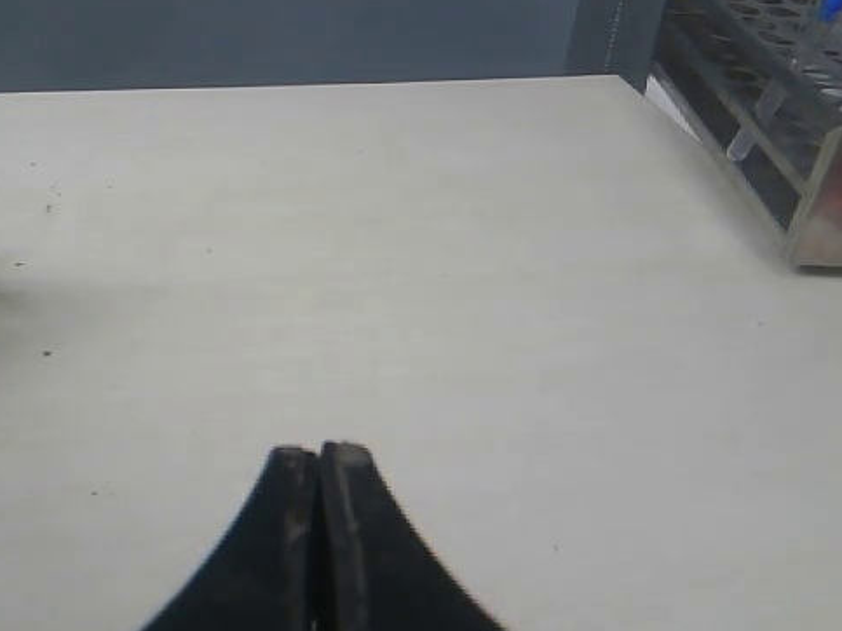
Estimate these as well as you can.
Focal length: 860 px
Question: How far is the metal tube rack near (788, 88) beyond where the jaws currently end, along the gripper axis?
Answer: 14.3 in.

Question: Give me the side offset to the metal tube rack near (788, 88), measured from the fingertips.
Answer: Right by 9.9 in.

